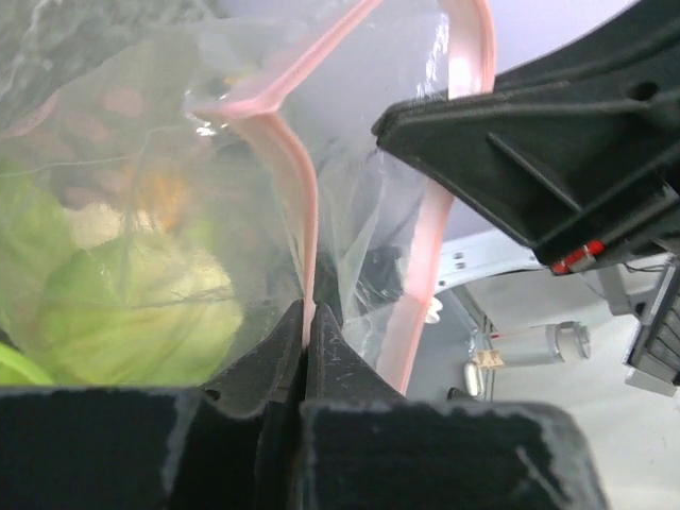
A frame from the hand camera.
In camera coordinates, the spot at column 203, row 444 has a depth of 3.8 centimeters.
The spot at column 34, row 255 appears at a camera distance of 33.6 centimeters.
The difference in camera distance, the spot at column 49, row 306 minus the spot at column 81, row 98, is -6.9 centimeters.
